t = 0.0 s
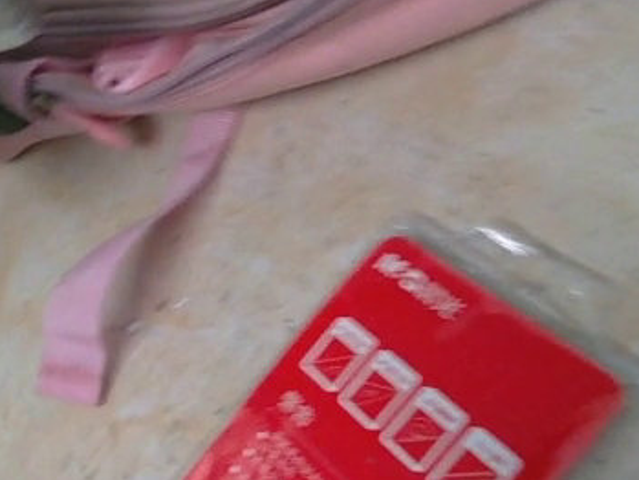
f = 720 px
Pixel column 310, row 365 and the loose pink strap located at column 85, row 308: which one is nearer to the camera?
Pixel column 310, row 365 is closer to the camera.
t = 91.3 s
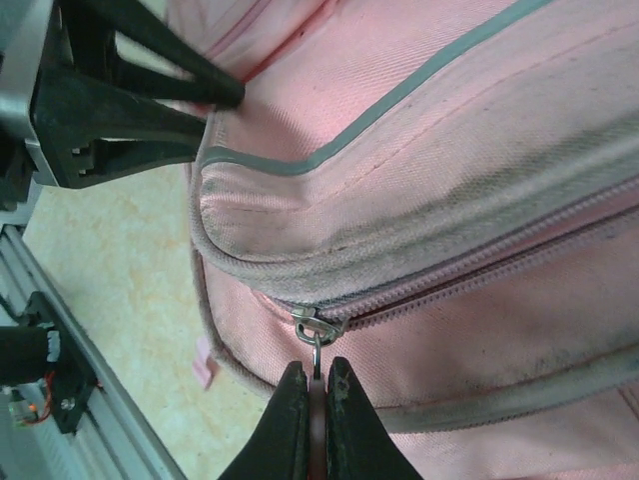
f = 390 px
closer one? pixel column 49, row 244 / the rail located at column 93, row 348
Going with the rail located at column 93, row 348.
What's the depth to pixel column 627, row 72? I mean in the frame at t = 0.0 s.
It's about 20.2 centimeters away.
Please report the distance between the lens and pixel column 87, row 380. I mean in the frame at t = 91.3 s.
That's 39.5 centimeters.
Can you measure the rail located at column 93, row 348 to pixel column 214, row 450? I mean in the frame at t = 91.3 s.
Around 20.6 centimeters, point to point.
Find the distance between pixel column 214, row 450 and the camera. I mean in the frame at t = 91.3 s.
Pixel column 214, row 450 sits about 29.2 centimeters away.
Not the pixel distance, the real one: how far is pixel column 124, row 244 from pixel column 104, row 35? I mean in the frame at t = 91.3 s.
My estimate is 30.8 centimeters.
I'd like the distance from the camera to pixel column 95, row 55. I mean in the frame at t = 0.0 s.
Close to 26.7 centimeters.
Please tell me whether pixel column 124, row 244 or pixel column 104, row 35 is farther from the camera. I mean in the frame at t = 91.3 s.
Pixel column 124, row 244, it's more distant.
